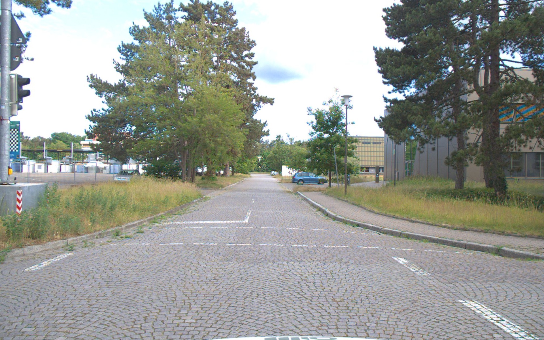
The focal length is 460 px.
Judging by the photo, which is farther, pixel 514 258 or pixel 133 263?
pixel 514 258

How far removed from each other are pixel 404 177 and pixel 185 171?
73.5 ft

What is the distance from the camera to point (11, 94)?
10.6 meters

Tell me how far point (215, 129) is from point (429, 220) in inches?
1017

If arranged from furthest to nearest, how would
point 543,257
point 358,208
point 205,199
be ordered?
point 205,199 > point 358,208 > point 543,257

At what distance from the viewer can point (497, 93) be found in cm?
2221

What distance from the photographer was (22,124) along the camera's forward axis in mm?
10541

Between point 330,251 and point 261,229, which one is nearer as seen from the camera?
point 330,251

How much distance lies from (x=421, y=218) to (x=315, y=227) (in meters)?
3.69

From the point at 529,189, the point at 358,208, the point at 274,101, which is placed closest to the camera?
the point at 358,208

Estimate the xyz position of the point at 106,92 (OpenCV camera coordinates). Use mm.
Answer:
(-17528, -7317, 47144)

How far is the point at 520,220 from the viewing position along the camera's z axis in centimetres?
1234

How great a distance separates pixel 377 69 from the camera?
1101 inches

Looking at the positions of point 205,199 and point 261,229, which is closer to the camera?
point 261,229

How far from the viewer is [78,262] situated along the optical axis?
7.86 m

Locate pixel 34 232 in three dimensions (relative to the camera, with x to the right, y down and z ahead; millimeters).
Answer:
(-4749, 1213, 8965)

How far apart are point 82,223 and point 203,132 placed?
2964 cm

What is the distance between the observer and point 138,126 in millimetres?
44895

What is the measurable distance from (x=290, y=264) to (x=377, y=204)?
38.3 feet

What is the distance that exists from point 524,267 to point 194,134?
35.7m

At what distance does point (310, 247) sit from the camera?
9.42 meters

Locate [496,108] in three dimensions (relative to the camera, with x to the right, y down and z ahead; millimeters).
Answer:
(11157, -2813, 23165)

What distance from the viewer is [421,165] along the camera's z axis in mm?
50872
